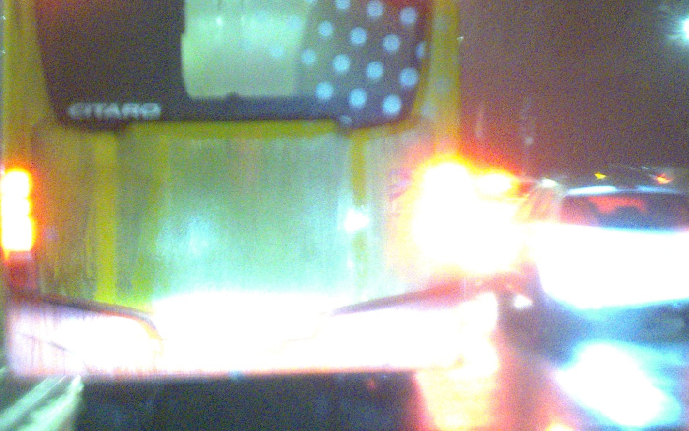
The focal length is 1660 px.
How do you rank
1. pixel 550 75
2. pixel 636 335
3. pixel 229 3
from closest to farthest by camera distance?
pixel 229 3 < pixel 636 335 < pixel 550 75

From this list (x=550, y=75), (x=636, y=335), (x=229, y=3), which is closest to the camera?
(x=229, y=3)

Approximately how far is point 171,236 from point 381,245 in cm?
111

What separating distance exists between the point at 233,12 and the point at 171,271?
140 cm

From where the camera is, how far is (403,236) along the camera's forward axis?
28.9ft

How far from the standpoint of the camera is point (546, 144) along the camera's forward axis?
2099 inches

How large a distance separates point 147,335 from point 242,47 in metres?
1.59

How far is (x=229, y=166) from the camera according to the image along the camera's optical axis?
8720 millimetres

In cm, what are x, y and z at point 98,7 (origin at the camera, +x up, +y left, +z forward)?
(108, 129, 870)

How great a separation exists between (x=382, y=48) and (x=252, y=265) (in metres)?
1.34

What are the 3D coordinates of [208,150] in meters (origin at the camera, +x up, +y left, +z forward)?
(0.34, 0.71, 8.72)

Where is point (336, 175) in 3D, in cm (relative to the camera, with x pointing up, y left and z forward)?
(21, 4, 876)

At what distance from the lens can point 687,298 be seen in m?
15.3

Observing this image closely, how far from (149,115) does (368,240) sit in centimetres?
133

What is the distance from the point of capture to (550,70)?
5167 cm

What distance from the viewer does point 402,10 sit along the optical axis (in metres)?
8.81

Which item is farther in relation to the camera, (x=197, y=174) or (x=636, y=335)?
(x=636, y=335)

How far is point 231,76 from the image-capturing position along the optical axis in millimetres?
8735

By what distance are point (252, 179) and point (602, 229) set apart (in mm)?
7308

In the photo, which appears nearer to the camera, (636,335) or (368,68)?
(368,68)

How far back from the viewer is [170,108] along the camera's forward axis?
873 cm

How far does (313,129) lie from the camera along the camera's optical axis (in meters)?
8.78

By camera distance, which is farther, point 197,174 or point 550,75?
point 550,75
